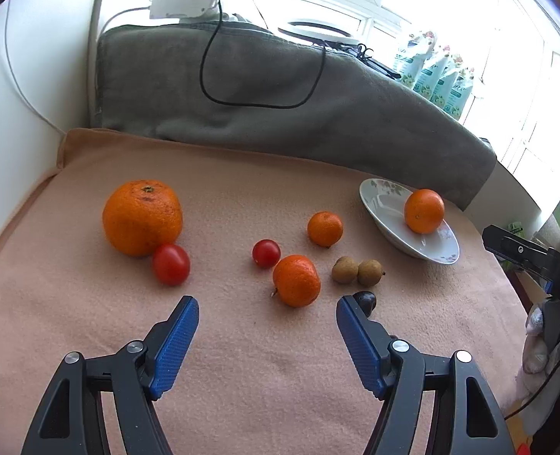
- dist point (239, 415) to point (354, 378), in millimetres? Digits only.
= 87
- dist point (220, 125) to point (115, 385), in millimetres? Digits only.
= 329
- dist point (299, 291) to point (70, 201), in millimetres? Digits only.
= 267
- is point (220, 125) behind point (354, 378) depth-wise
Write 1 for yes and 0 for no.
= 1
